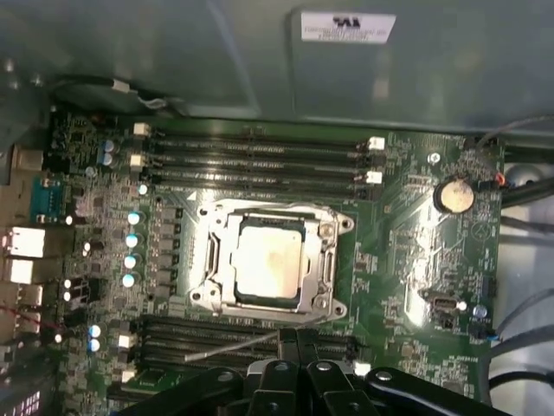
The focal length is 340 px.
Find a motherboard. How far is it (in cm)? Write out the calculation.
Position in the image: (223, 233)
Edge pixels: (62, 263), (494, 283)
Apparent size = sqrt((494 - 62)^2 + (283 - 263)^2) = 432 px
Physical size ≈ 28.8 cm
Distance from the camera = focal length * physical size / apparent size = 340 * 28.8 / 432 = 22.7 cm
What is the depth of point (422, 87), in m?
0.159
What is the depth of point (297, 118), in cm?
22.2
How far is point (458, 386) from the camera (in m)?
0.218
